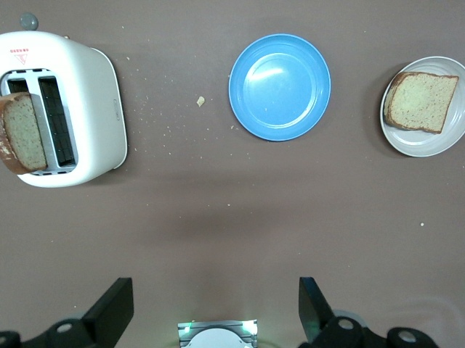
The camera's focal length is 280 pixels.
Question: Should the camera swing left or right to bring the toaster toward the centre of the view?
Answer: left

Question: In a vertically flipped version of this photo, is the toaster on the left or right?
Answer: left

